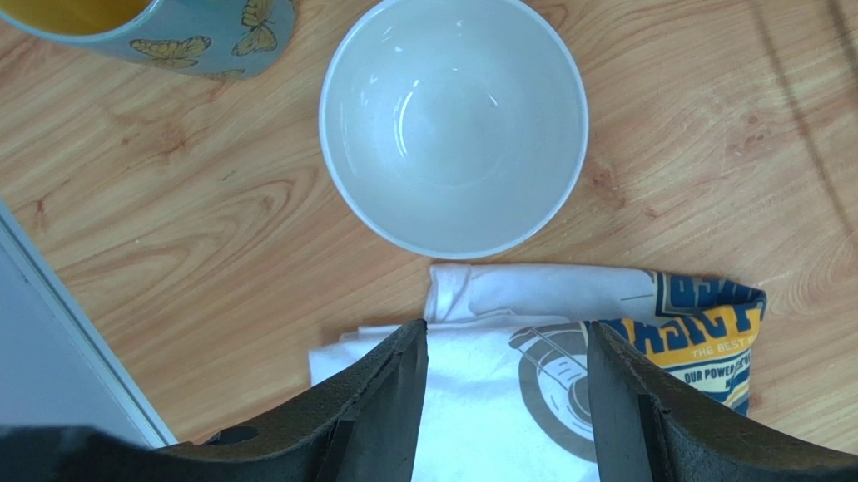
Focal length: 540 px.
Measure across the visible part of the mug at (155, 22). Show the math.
True size: about 12.1 cm
Edges: (10, 22), (294, 22)
Size in pixels = 294 - 10 = 284 px
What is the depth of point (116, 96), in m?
0.31
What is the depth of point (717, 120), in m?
0.31
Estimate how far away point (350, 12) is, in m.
0.30
